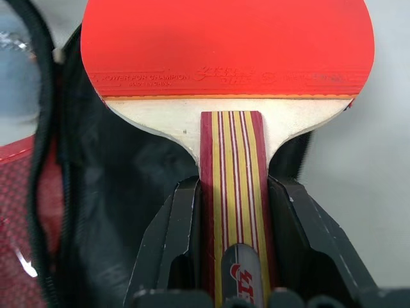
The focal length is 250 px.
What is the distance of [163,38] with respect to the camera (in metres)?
0.12

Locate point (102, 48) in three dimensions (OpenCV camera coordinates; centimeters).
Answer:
(-4.5, -4.8, 11.4)

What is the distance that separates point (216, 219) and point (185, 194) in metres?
0.01

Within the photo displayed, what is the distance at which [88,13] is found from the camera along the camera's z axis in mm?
118

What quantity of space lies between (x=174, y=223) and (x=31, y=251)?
0.12 m

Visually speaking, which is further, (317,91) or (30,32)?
(30,32)

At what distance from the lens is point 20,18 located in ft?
0.55

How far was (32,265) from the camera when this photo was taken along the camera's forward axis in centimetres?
14.0

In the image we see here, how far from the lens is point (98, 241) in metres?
0.15

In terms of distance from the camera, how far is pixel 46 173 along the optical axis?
15.3 cm

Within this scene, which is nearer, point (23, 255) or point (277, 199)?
point (277, 199)

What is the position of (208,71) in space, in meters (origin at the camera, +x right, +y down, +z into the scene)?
(0.003, -0.037, 0.113)

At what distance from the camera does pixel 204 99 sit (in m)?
0.11

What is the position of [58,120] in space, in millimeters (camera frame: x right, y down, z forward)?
(-93, -21, 162)

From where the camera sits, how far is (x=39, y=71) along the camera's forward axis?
170 mm

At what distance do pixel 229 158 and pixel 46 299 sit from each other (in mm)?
129

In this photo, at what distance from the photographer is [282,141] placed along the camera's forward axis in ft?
0.33

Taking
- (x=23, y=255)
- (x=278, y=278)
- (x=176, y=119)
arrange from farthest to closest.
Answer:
(x=23, y=255) → (x=176, y=119) → (x=278, y=278)

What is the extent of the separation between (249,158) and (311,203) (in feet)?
0.09

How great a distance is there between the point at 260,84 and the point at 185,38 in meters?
0.04

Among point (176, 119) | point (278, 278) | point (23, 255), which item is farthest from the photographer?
point (23, 255)

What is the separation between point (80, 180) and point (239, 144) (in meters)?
0.11

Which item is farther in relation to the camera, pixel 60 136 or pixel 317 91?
pixel 60 136
